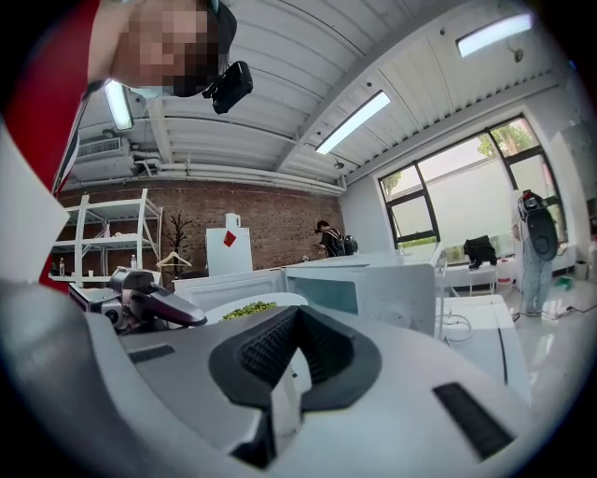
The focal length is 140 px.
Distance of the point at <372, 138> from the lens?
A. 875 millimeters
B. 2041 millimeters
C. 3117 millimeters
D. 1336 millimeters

B.

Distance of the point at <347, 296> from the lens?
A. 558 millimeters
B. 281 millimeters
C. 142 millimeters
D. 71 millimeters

A.

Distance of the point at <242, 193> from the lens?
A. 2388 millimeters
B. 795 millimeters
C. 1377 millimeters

A.

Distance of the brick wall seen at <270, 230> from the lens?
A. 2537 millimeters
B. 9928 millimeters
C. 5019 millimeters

A.

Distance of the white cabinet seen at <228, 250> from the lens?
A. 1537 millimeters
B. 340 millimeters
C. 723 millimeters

A.

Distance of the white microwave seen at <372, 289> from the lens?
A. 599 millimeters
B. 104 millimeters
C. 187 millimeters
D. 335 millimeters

C.

